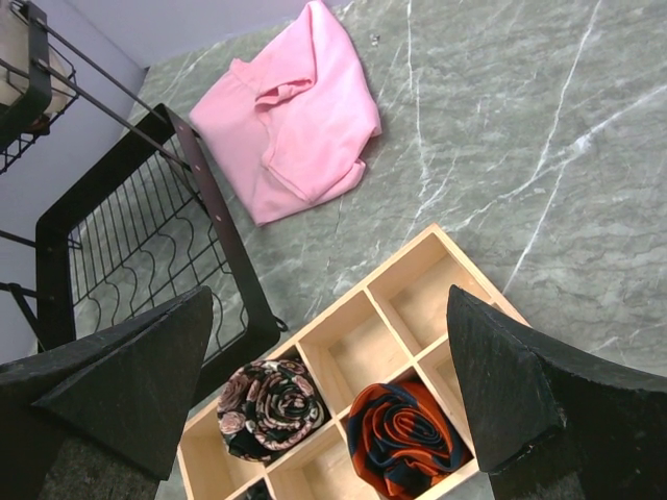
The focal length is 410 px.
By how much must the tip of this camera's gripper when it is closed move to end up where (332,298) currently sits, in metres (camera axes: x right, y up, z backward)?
(-0.003, -0.033, -0.264)

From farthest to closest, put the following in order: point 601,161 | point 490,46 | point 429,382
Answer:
point 490,46, point 601,161, point 429,382

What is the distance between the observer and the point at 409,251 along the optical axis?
335 millimetres

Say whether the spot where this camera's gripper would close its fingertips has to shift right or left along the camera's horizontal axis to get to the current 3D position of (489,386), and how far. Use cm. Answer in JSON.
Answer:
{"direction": "right", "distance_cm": 4.3}

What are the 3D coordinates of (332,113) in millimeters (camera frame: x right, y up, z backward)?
(-10, 158, -482)

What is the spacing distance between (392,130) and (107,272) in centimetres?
43.3

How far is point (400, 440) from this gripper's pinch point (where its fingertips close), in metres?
0.190

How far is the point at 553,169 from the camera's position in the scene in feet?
1.176

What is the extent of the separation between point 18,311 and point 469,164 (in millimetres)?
644

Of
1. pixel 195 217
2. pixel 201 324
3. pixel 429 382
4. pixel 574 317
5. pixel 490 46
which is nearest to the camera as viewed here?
pixel 201 324

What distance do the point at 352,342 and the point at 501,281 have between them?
0.143 m

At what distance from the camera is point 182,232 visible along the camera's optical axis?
20.69 inches

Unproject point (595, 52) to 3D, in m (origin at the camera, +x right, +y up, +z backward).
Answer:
(0.239, 0.183, -0.381)

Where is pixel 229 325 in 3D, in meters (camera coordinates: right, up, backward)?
(-0.117, -0.082, -0.432)

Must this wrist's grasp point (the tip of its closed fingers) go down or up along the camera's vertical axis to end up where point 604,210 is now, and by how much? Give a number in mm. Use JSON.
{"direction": "up", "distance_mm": 48}

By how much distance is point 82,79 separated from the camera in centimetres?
73.6

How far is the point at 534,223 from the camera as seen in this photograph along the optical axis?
1.145 ft

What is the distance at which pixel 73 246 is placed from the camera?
636mm

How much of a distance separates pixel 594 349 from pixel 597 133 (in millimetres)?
186

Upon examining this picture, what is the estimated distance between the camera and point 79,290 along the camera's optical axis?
0.584 metres

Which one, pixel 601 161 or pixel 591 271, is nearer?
pixel 591 271

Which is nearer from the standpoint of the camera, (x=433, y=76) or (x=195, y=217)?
(x=433, y=76)

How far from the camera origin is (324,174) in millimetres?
457

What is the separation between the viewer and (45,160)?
25.86 inches

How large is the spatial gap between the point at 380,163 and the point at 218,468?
1.129ft

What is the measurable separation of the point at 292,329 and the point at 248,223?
0.155 meters

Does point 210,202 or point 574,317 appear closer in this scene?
point 574,317
